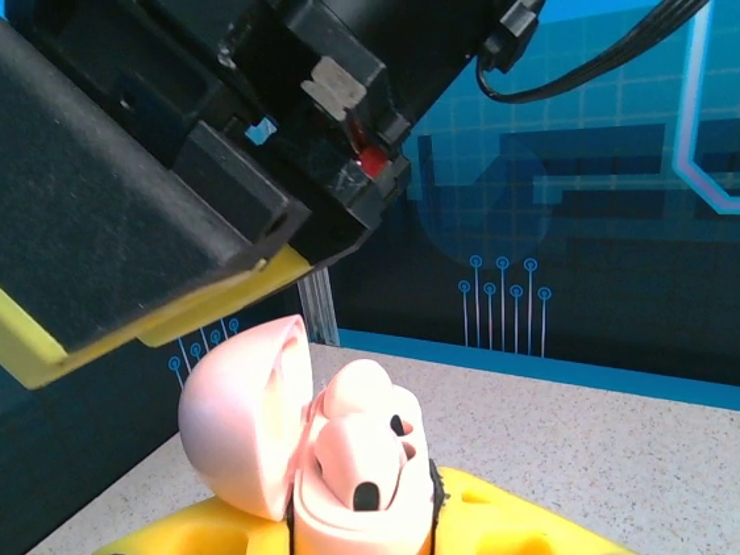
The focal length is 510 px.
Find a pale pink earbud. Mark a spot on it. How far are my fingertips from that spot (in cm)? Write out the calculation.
Where the fingertips would meet: at (362, 503), depth ≈ 9.3 cm
Pale pink earbud: at (360, 454), depth ≈ 7.3 cm
Forward = object depth - fingertip depth = 7.3 - 9.3 = -2.0 cm
Right of the fingertips ≈ -0.1 cm
Down from the fingertips ≈ -1.4 cm
Total distance = √(forward² + right² + down²) = √((-2.0)² + (-0.1)² + (-1.4)²) = 2.4 cm
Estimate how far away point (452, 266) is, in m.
0.73
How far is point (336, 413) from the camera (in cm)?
7.9
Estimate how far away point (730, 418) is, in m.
0.54
